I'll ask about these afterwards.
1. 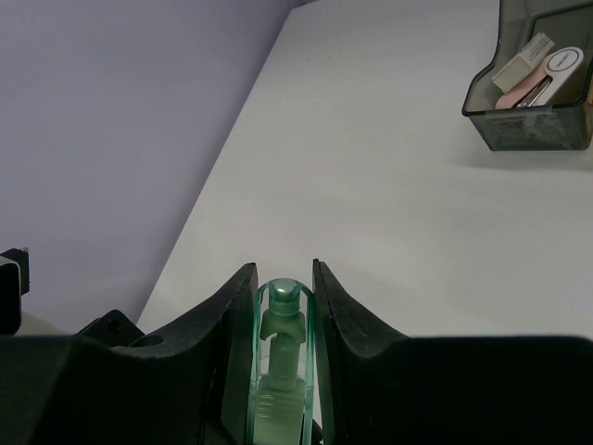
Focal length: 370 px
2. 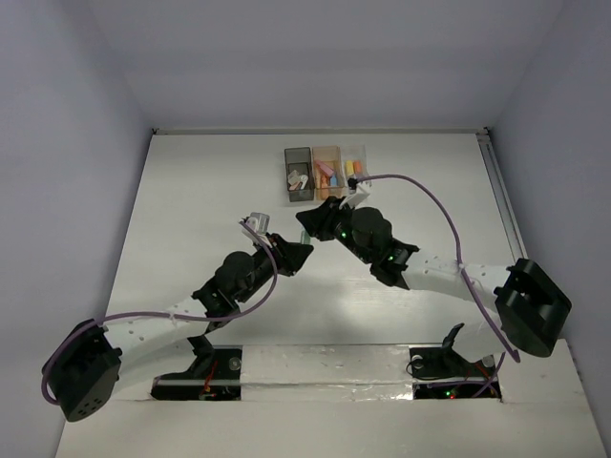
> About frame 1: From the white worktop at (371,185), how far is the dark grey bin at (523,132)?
Just about 15.9 cm.
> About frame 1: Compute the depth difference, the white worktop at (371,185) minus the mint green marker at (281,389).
The white worktop at (371,185) sits 26.4 cm further back.
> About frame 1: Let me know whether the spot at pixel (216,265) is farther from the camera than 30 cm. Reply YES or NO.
YES
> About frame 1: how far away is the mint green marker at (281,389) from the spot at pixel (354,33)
Best guess: 53.6 cm.
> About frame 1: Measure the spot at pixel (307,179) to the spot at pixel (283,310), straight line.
~35.6 cm
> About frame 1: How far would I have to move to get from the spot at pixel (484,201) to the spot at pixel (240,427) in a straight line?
~29.0 cm
